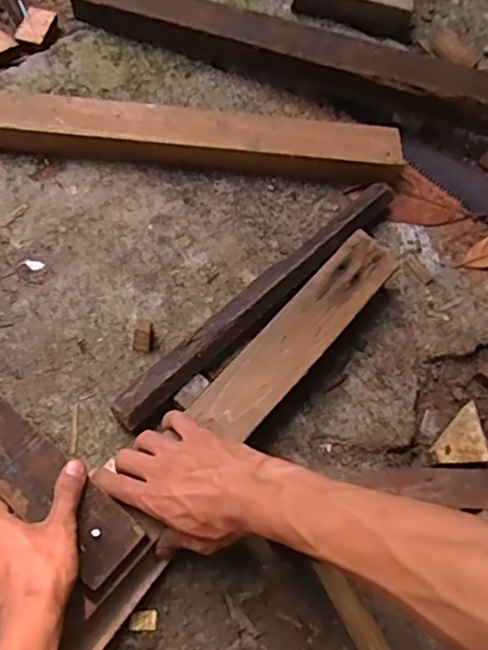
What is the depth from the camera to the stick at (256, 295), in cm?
63.0
